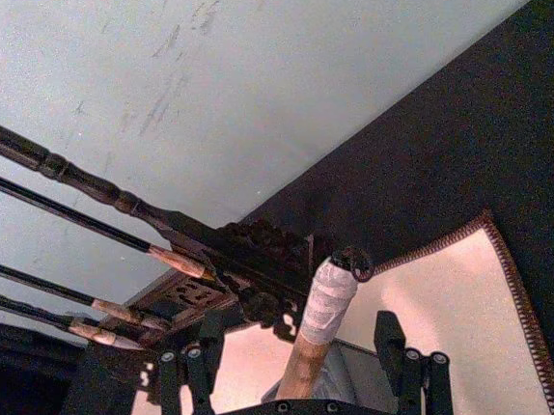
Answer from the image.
[request] What's the camera depth reading for point (395, 211)? Tell me briefly.
[reply] Maybe 10.8 inches.
[request] how far is it point (395, 211) to point (277, 228)
Tell me briefly.
[reply] About 3.4 inches apart.
[request] Which is the closer of the two, point (536, 170) or point (134, 13)? Tell me briefly.
[reply] Point (536, 170), I think.
[request] Identify whichever of point (92, 311) and point (547, 110) lies farther from the camera. Tell me briefly.
[reply] point (92, 311)
[request] Give me the depth of point (282, 358). Tell me briefly.
[reply] It's about 11.9 inches away.
